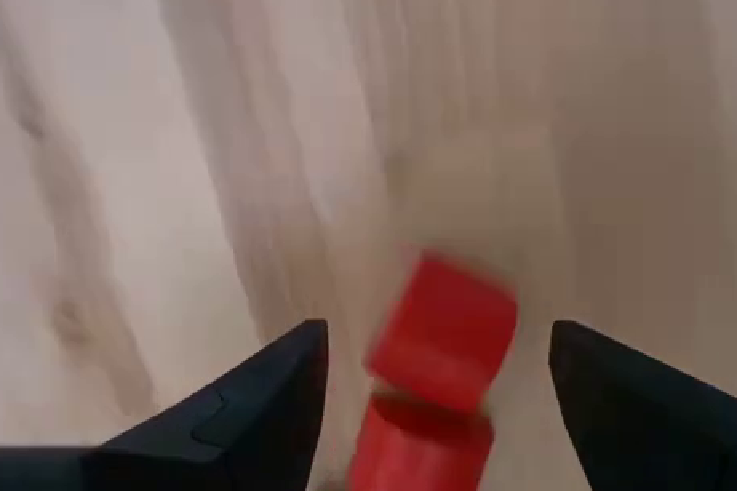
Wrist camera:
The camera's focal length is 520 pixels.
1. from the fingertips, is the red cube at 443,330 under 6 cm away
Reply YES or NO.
YES
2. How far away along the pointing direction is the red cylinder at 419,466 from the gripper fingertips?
14 mm
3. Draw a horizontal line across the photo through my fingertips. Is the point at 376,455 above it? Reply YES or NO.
NO
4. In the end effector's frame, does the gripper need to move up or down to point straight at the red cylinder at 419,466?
down
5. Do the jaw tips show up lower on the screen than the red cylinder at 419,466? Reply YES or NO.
NO
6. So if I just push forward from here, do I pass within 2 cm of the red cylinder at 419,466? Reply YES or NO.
NO
